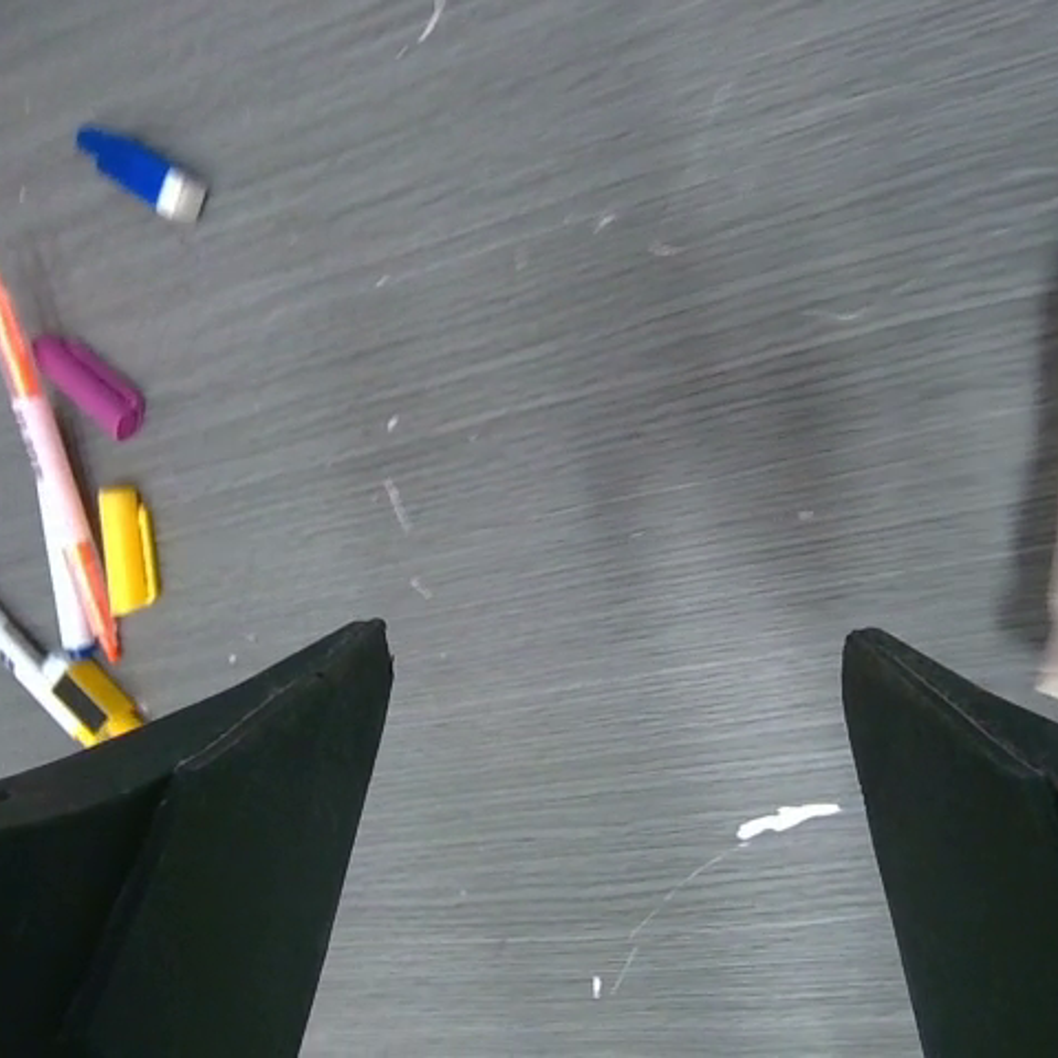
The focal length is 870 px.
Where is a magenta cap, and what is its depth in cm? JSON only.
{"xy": [71, 364], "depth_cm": 27.4}
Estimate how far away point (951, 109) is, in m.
0.208
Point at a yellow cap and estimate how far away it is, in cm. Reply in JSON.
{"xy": [131, 552], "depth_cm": 28.5}
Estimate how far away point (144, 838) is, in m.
0.075
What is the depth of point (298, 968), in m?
0.110
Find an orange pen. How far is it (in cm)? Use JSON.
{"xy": [60, 505], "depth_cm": 28.3}
